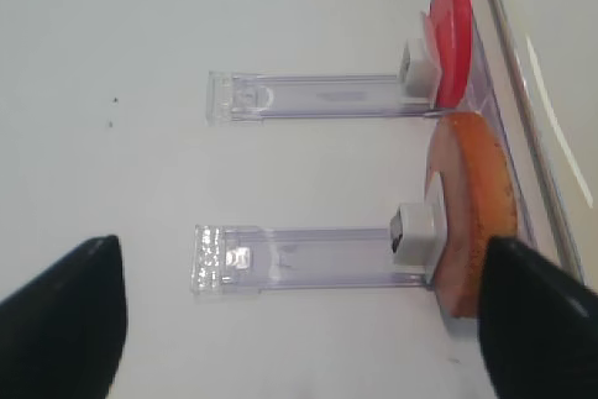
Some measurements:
(1) How far past the fingertips, in the pointing direction, is the racks seen at <309, 258>?
Solution: Approximately 18.5 cm
(2) Determine the left-right offset of the racks seen at <309, 258> from the fingertips.
Solution: 0.7 cm to the right
